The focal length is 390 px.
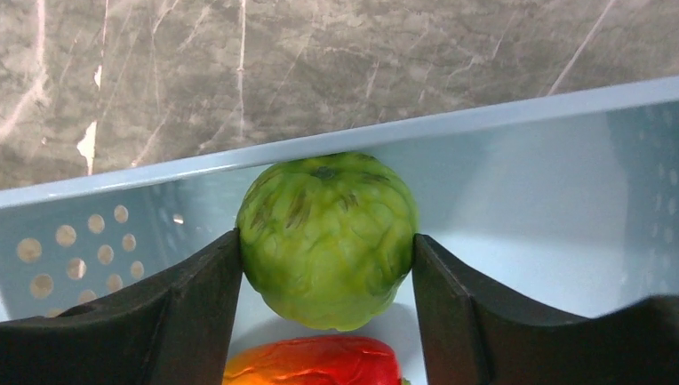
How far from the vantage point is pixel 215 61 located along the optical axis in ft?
0.63

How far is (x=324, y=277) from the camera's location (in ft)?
0.41

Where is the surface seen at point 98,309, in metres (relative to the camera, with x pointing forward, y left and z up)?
(0.076, 0.047, -0.023)

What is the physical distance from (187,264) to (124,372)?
45 millimetres

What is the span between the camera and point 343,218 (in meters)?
0.13

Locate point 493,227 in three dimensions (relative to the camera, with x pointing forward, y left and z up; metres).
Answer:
(0.188, -0.076, -0.017)

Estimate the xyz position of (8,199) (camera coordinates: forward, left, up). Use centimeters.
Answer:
(12.4, 10.6, -0.2)

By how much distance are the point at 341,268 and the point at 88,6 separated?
0.612 feet

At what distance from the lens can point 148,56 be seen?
195mm

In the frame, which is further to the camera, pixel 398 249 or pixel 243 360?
pixel 243 360

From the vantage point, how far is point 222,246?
0.13 meters

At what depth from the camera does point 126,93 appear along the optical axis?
0.20 meters

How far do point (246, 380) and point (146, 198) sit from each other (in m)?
0.10

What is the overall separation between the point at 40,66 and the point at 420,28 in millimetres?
198

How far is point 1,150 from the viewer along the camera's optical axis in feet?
0.72

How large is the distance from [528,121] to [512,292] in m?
0.04

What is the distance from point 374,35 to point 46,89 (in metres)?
0.18

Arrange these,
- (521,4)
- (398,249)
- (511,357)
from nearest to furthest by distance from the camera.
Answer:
(511,357)
(398,249)
(521,4)

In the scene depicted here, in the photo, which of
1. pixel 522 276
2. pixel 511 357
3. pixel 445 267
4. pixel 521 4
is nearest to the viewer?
pixel 511 357

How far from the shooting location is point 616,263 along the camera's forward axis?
18.4 cm

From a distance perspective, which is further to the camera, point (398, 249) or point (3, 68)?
point (3, 68)

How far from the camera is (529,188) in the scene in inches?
7.18

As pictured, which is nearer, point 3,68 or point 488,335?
point 488,335
